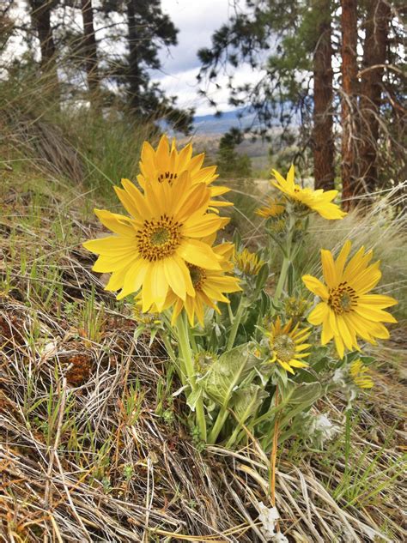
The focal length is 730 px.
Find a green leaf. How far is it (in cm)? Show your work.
Position in the image: (306, 393)
Opposite edges: (288, 399), (321, 388)
Apparent size = √((321 − 288)² + (399 − 388)²) = 35 px
Actual size ≈ 2.1 cm
Depth = focal length × actual size / apparent size = 730 × 2.1 / 35 = 43.8 cm
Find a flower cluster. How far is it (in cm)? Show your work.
Position in the image: (242, 300)
Opposite edges: (129, 180), (335, 431)
Apparent size = √((335 − 129)² + (431 − 180)²) = 325 px
Actual size ≈ 19.7 cm
Depth = focal length × actual size / apparent size = 730 × 19.7 / 325 = 44.2 cm
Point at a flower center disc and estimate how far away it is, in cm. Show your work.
Position in the image: (159, 238)
Opposite edges: (141, 255), (177, 222)
Apparent size = √((177 − 141)² + (255 − 222)²) = 49 px
Actual size ≈ 2.7 cm
Depth = focal length × actual size / apparent size = 730 × 2.7 / 49 = 40.2 cm
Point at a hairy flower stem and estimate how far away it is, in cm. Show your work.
Position in the image: (191, 370)
Opposite edges: (182, 311), (204, 440)
Apparent size = √((204 − 182)² + (440 − 311)²) = 131 px
Actual size ≈ 8.0 cm
Depth = focal length × actual size / apparent size = 730 × 8.0 / 131 = 44.6 cm
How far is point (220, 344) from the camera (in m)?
0.51
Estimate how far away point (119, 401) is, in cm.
50.2
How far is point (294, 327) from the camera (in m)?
0.44
